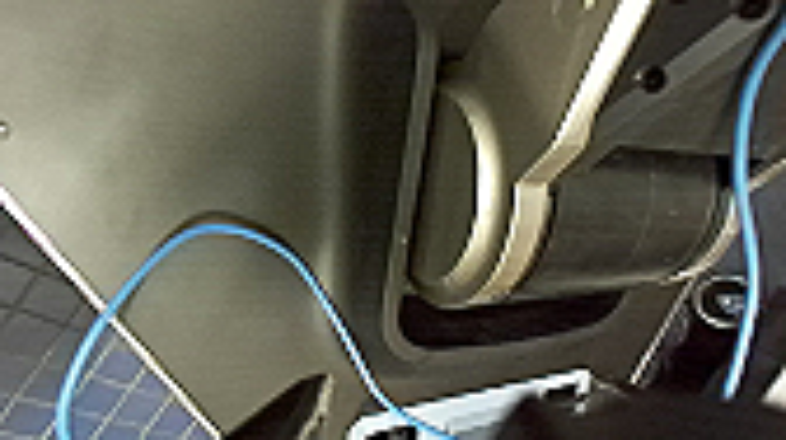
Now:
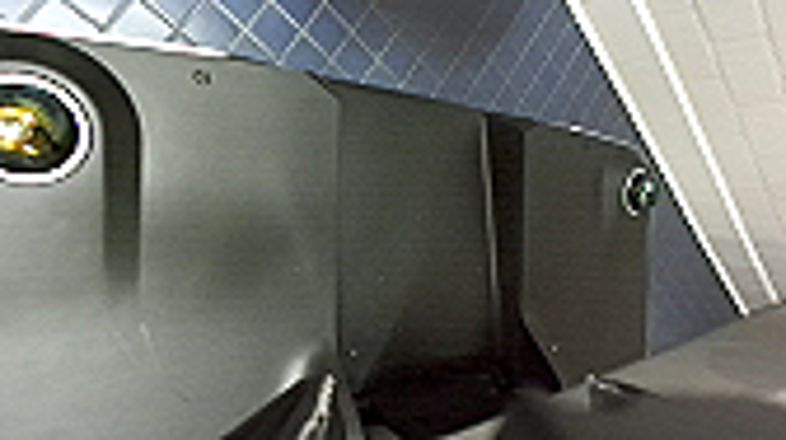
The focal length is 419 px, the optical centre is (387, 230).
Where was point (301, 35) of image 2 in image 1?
out of view
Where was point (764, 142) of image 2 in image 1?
out of view
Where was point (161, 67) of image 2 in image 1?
out of view
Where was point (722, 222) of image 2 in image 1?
out of view
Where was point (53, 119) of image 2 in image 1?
out of view
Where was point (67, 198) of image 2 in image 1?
out of view
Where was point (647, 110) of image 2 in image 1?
out of view
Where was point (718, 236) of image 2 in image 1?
out of view
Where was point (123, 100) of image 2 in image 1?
out of view
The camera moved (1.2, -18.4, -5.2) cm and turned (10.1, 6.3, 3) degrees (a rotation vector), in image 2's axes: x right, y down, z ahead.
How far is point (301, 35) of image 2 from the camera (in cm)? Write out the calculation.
In image 1: out of view, so can't triangulate
Estimated depth: about 54.7 cm
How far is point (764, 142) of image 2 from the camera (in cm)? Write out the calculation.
In image 1: out of view, so can't triangulate
Estimated depth: about 92.4 cm
